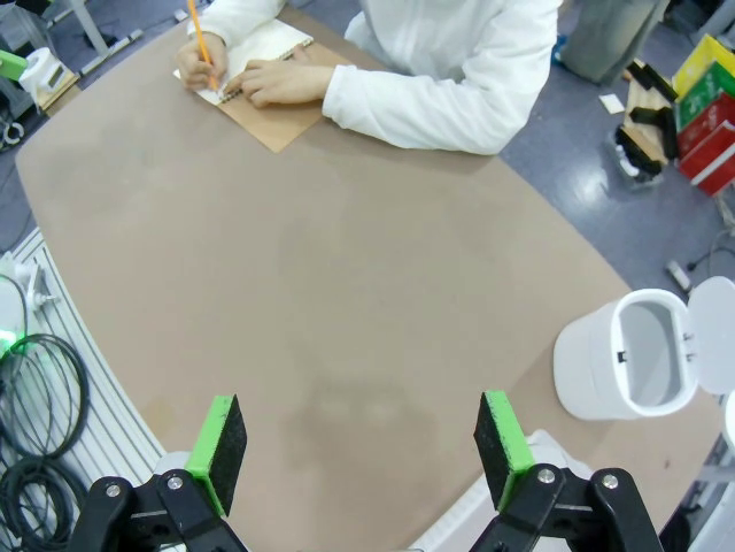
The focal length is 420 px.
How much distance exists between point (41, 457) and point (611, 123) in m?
2.447

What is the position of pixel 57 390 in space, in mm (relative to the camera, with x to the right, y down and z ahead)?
(-545, 179, 576)

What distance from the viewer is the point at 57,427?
0.557 metres

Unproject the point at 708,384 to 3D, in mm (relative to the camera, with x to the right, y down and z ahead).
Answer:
(358, 101, 325)

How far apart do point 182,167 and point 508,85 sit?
469 millimetres

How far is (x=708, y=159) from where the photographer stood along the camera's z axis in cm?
150.9

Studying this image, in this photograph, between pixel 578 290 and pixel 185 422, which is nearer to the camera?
pixel 185 422

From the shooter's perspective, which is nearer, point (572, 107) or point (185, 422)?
point (185, 422)

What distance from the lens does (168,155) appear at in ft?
1.818

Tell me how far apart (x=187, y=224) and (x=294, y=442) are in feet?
1.027

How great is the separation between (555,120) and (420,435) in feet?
5.879

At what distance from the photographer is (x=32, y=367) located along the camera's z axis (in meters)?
0.582

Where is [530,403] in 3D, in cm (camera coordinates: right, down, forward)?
(19.8, 13.9, 47.1)

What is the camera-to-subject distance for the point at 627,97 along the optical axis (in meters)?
1.827

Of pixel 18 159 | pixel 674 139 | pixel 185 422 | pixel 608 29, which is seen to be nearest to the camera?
pixel 185 422

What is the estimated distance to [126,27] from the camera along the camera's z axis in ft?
6.024

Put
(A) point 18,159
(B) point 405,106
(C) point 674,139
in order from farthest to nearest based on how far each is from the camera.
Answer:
(C) point 674,139 → (A) point 18,159 → (B) point 405,106

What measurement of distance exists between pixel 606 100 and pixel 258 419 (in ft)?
7.330

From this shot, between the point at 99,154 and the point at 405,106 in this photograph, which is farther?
the point at 99,154

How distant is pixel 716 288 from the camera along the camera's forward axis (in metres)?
0.307

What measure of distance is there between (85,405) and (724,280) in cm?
88.3

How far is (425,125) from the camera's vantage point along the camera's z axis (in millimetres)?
516

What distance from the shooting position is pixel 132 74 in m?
0.608
